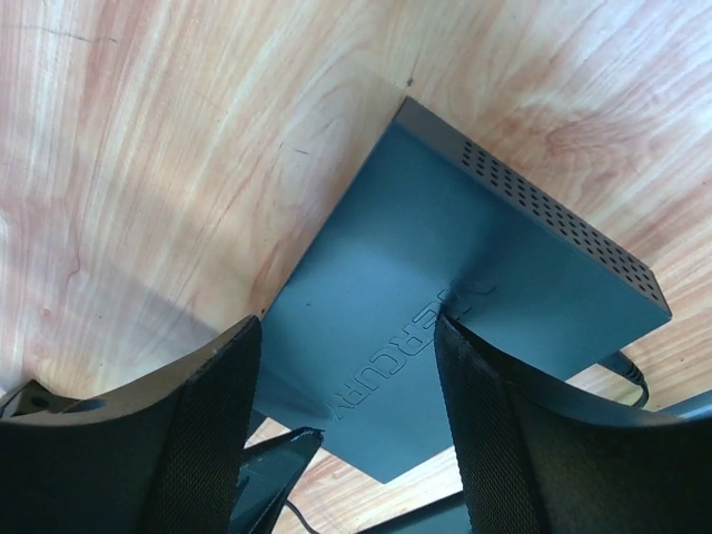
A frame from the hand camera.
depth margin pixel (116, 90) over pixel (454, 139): 1.2 inches.
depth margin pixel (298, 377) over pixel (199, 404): 3.9 inches.
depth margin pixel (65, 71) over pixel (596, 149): 1.3 inches.
